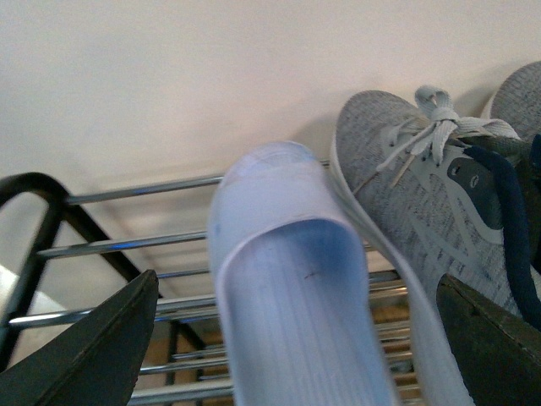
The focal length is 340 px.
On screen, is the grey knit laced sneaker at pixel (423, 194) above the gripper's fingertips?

Yes.

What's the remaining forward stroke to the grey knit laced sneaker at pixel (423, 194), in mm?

Around 88 mm to go.

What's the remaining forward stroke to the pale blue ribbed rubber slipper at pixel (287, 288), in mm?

Around 88 mm to go.

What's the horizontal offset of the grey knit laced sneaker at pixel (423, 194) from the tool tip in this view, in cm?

Estimate: 7.6 cm right.

